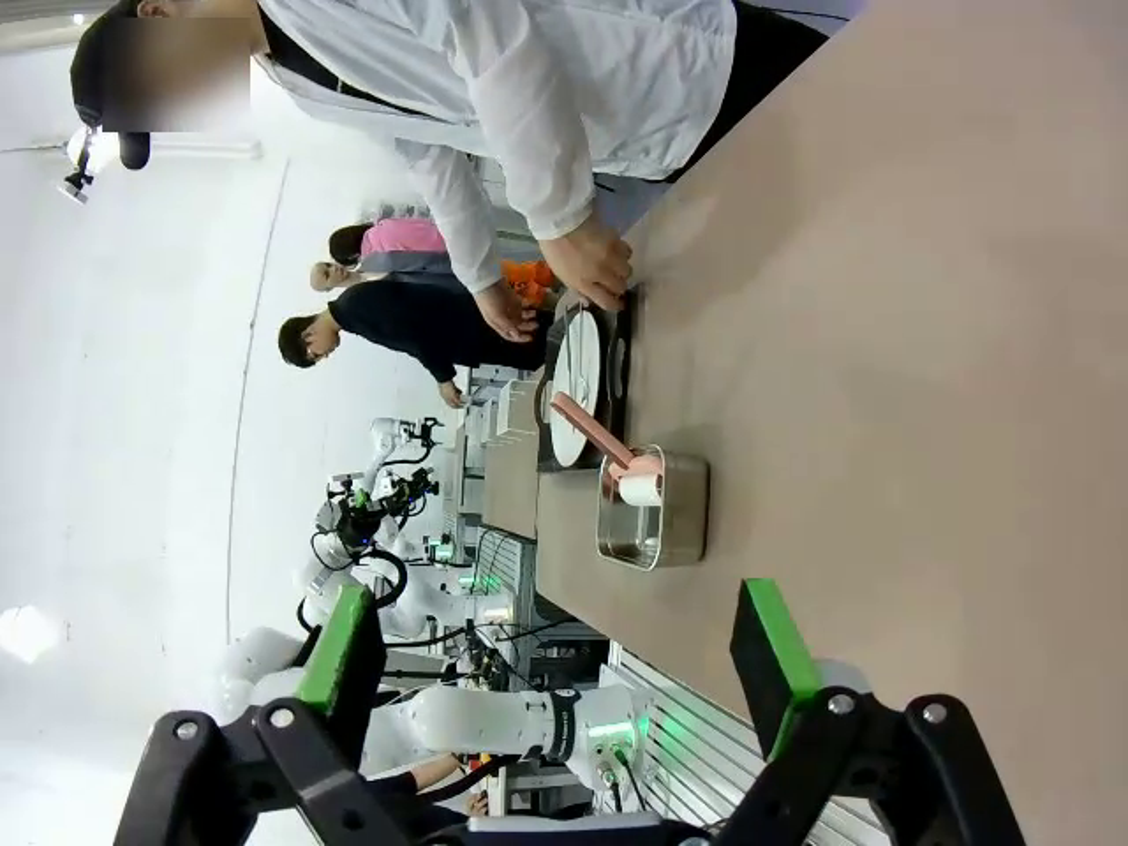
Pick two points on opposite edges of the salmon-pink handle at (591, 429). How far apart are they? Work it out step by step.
Physical size ≈ 10.6 cm
Edge pixels: (553, 396), (629, 462)
Size in pixels = sqrt((629 - 553)^2 + (462 - 396)^2) = 101 px
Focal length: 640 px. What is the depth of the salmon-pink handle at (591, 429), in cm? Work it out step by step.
Distance from the camera = focal length * physical size / size in pixels = 640 * 10.6 / 101 = 67.2 cm
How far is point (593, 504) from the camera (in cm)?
96.0
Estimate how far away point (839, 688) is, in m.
0.111
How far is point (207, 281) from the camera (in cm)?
459.1
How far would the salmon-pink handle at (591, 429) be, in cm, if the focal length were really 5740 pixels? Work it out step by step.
Distance from the camera = focal length * physical size / size in pixels = 5740 * 10.6 / 101 = 602.4 cm
